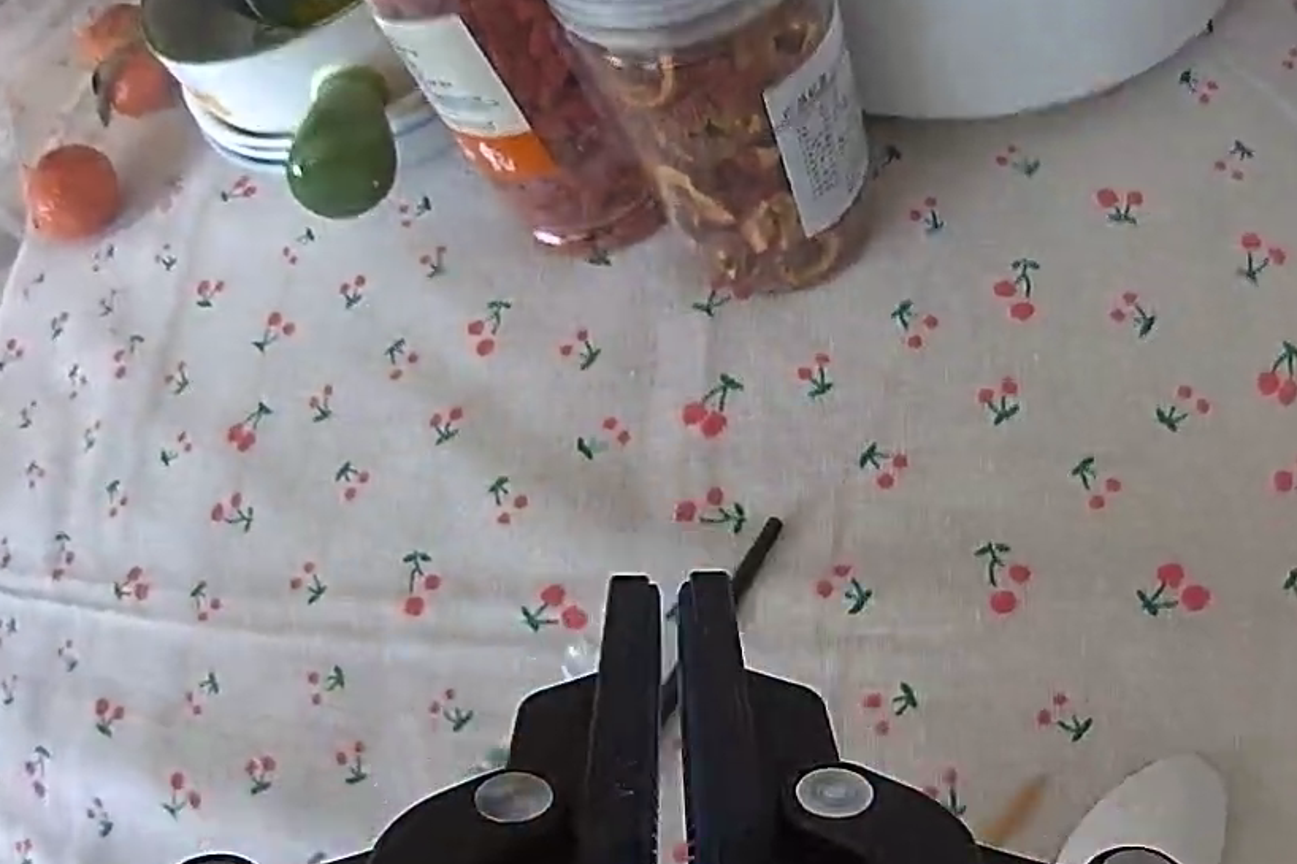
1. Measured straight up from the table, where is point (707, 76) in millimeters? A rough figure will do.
84 mm
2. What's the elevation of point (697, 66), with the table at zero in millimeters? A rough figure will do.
88 mm
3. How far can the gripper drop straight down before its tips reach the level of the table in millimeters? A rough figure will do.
98 mm
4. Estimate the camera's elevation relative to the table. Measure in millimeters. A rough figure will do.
225 mm
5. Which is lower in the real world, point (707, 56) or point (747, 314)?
point (747, 314)
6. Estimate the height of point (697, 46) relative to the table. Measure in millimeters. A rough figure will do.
93 mm
